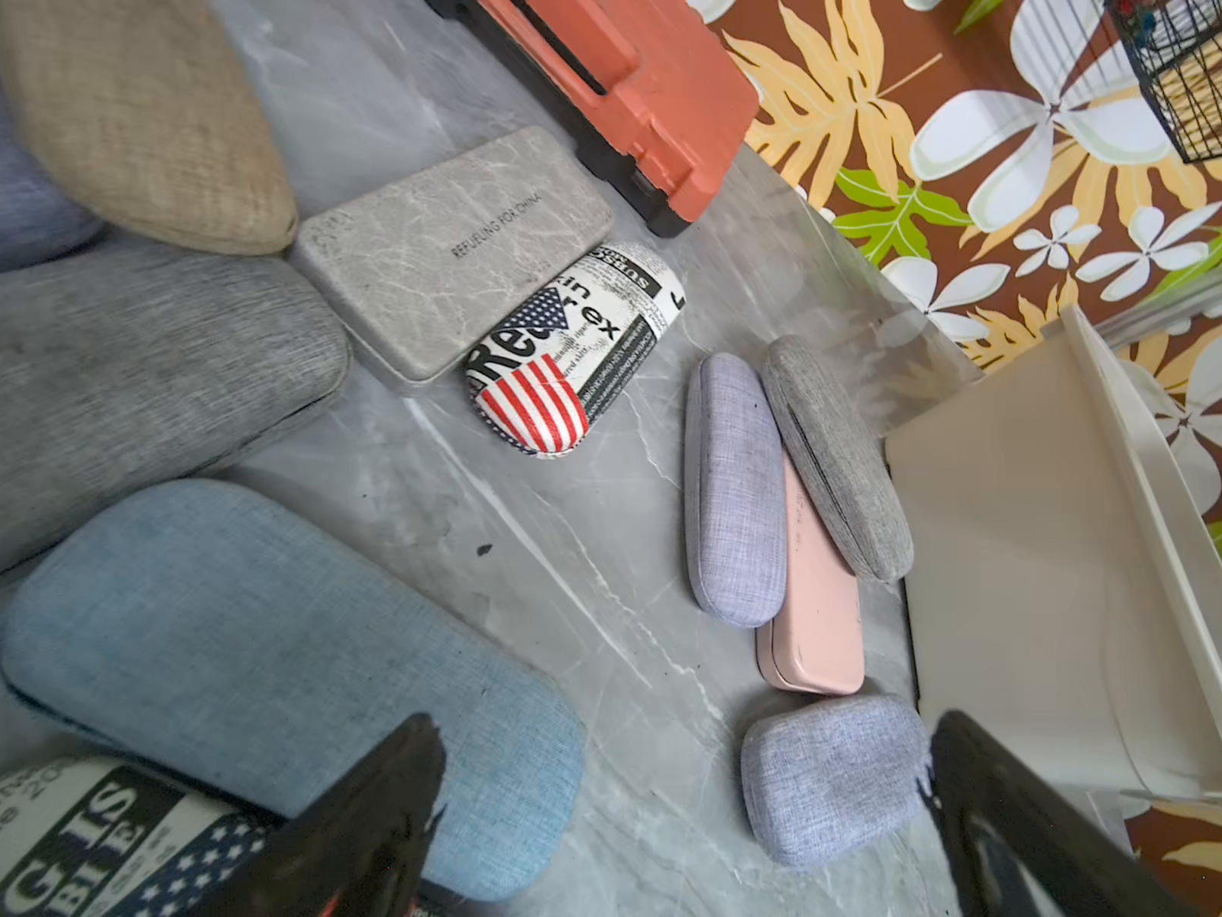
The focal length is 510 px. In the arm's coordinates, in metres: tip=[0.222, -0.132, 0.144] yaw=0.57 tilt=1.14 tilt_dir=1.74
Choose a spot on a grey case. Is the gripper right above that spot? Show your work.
Grey case: pixel (425, 256)
Going straight down, the gripper lands at: (481, 753)
Offset right in the picture ≈ -0.056 m
Offset up in the picture ≈ 0.170 m
Picture right, in the arm's axes = (cos(yaw), sin(yaw)) = (cos(0.57), sin(0.57)) = (0.842, 0.540)
Picture up, in the arm's axes = (-sin(yaw), cos(yaw)) = (-0.540, 0.842)
Move = offset right × picture right + offset up × picture up = -0.056 × (0.842, 0.540) + 0.170 × (-0.540, 0.842) = (-0.139, 0.113) m
New position = tip + move = (0.222, -0.132) + (-0.139, 0.113) = (0.083, -0.019) m
Length of the move = √((-0.139)² + 0.113²) = 0.179 m
Lined up (within 0.02 m)? 0.179 ≥ 0.02, so no
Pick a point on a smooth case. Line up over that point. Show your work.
Smooth case: pixel (807, 644)
Going straight down, the gripper lands at: (481, 753)
Offset right in the picture ≈ 0.174 m
Offset up in the picture ≈ 0.051 m
Picture right, in the arm's axes = (cos(yaw), sin(yaw)) = (cos(0.57), sin(0.57)) = (0.842, 0.540)
Picture up, in the arm's axes = (-sin(yaw), cos(yaw)) = (-0.540, 0.842)
Move = offset right × picture right + offset up × picture up = 0.174 × (0.842, 0.540) + 0.051 × (-0.540, 0.842) = (0.119, 0.137) m
New position = tip + move = (0.222, -0.132) + (0.119, 0.137) = (0.341, 0.005) m
Length of the move = √(0.119² + 0.137²) = 0.181 m
Lined up already (within 0.02 m)? 0.181 ≥ 0.02, so no
